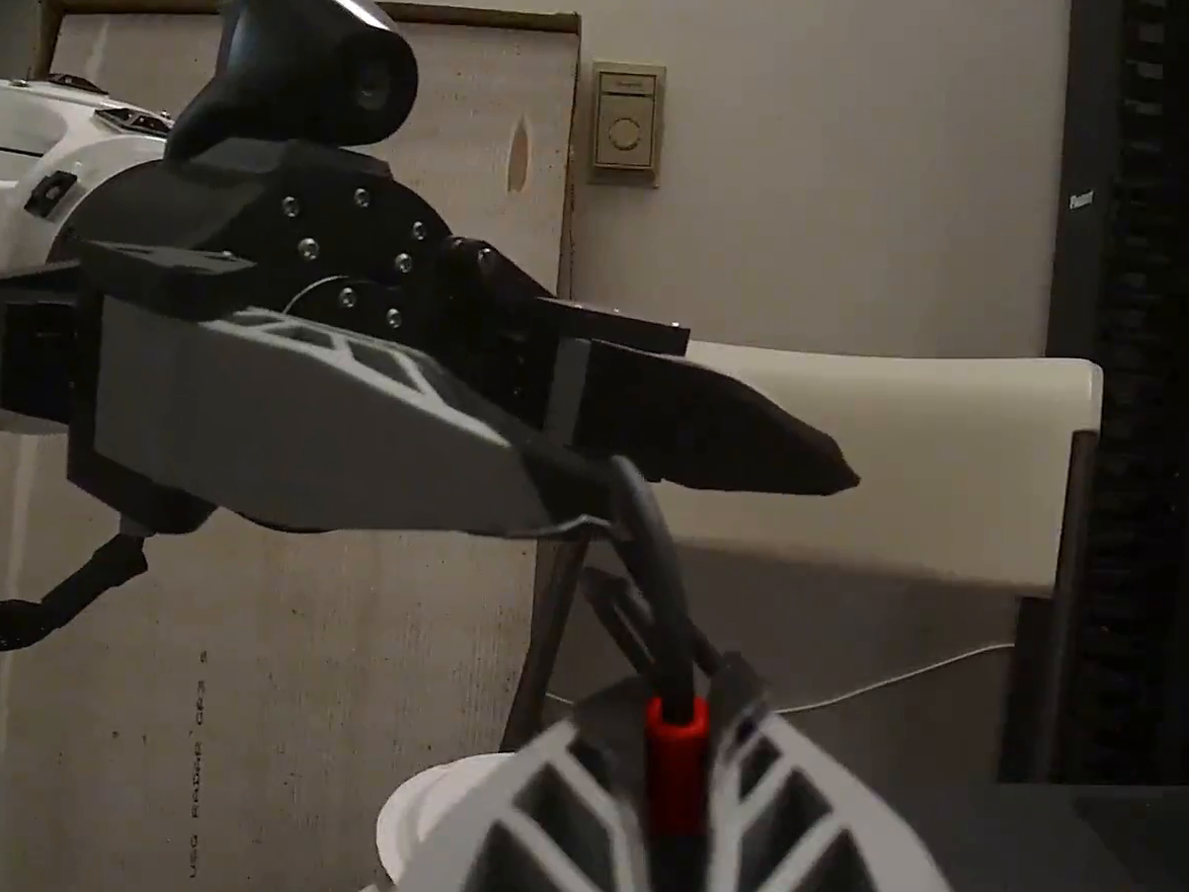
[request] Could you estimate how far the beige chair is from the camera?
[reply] 85.8 centimetres
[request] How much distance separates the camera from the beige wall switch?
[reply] 113.3 centimetres
